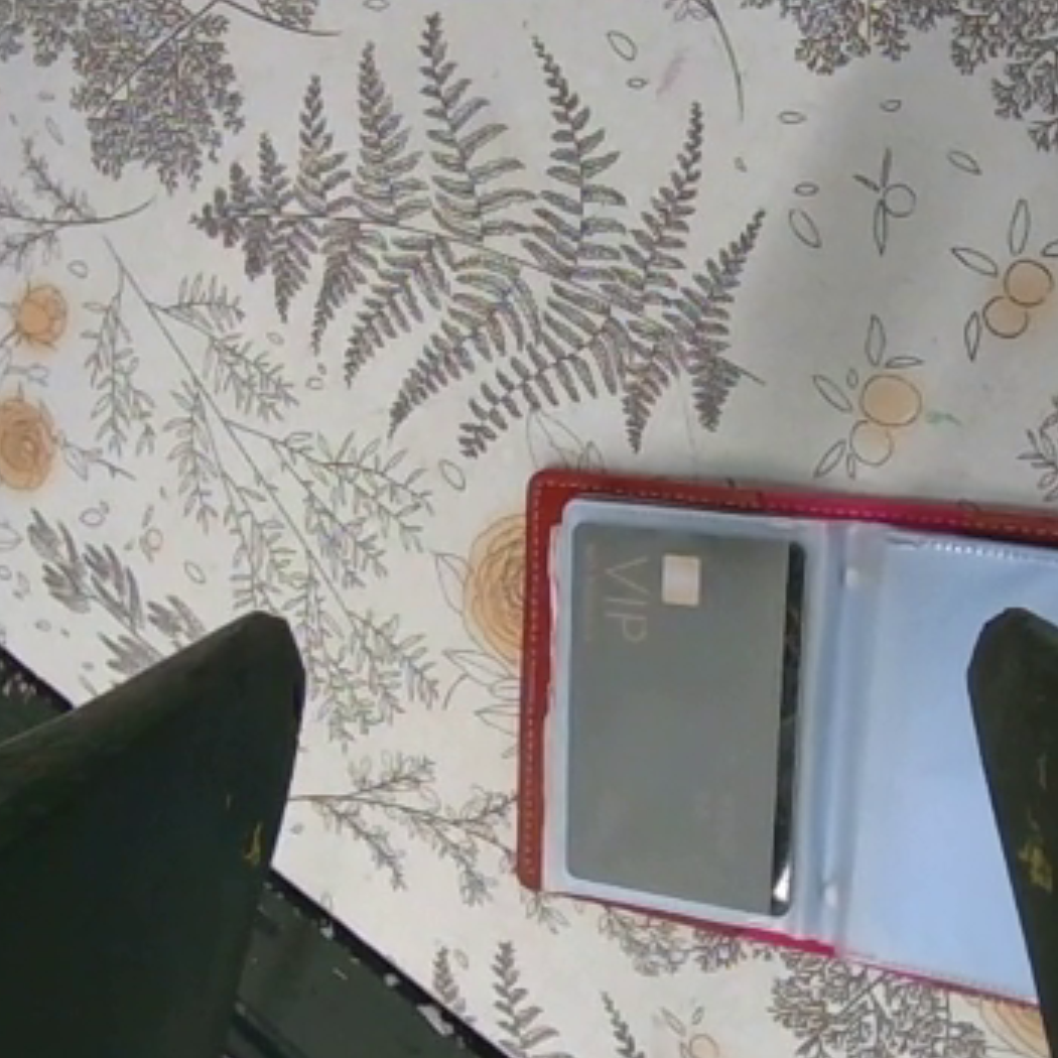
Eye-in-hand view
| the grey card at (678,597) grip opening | 5.3cm |
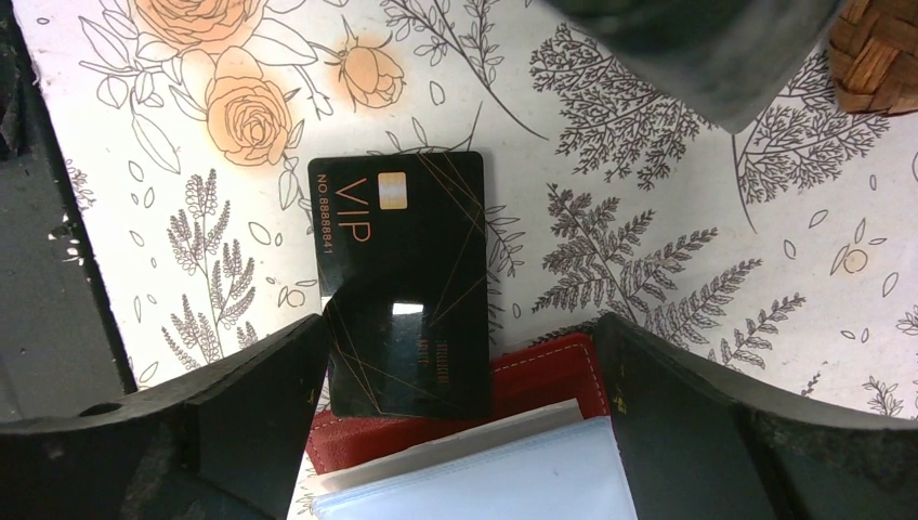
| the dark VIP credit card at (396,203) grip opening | 5.3cm |
